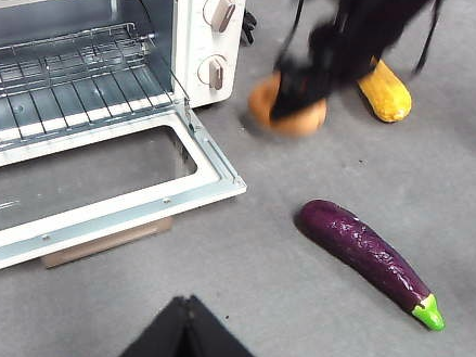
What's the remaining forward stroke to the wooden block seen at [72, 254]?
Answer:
0.34 m
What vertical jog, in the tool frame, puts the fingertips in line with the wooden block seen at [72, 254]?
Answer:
down 0.14 m
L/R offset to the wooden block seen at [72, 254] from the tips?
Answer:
left 0.11 m
